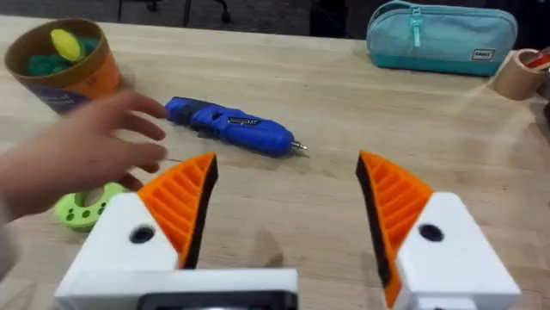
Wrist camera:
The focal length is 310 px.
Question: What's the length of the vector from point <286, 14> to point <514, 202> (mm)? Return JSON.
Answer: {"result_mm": 1728}

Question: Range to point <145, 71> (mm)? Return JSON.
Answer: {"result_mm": 537}

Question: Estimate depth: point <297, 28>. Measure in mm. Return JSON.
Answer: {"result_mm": 1859}

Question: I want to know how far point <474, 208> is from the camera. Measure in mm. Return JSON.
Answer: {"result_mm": 440}

